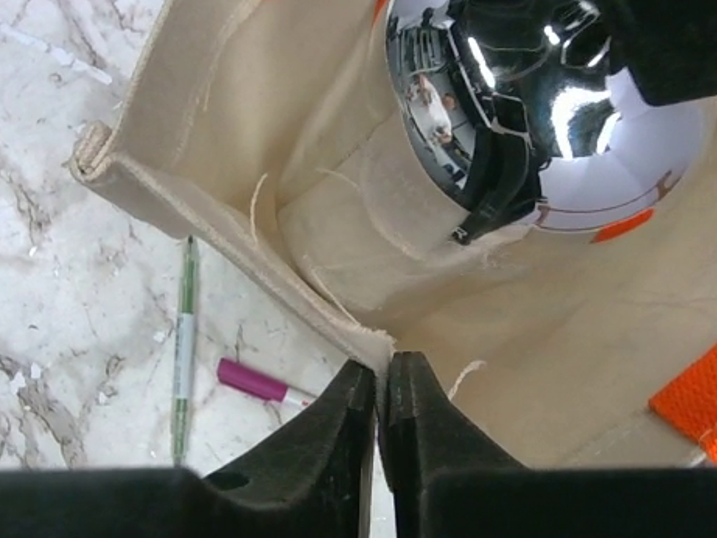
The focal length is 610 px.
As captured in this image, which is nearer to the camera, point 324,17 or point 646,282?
point 324,17

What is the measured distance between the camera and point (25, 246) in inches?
14.01

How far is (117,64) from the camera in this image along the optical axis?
365mm

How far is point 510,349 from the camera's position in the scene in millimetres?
282

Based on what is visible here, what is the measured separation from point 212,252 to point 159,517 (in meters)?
0.343

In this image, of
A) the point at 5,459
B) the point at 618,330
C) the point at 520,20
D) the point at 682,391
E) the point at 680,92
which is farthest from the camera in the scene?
the point at 5,459

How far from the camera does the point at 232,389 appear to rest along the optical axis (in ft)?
1.199

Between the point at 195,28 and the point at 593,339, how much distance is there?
0.181 meters

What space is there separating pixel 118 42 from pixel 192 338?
175 mm

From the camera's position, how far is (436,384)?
0.116 m

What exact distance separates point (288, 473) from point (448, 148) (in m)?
0.072

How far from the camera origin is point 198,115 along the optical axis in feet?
0.452

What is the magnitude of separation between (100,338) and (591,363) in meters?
0.271

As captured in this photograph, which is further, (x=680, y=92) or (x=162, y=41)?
(x=162, y=41)

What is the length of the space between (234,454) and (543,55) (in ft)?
1.032

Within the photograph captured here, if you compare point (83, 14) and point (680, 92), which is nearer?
point (680, 92)

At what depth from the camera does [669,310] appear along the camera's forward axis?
21.3cm

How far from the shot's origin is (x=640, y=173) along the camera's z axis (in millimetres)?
115

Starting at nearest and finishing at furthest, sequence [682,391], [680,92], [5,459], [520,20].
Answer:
[680,92]
[520,20]
[682,391]
[5,459]

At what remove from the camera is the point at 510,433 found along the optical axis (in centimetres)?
20.5

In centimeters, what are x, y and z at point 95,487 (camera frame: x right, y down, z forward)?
(-1.5, 1.2, 3.5)

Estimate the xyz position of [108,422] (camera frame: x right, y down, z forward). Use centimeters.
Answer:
(-14.1, 8.7, 35.7)

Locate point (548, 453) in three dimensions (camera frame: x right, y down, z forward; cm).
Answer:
(5.8, 5.7, 18.3)
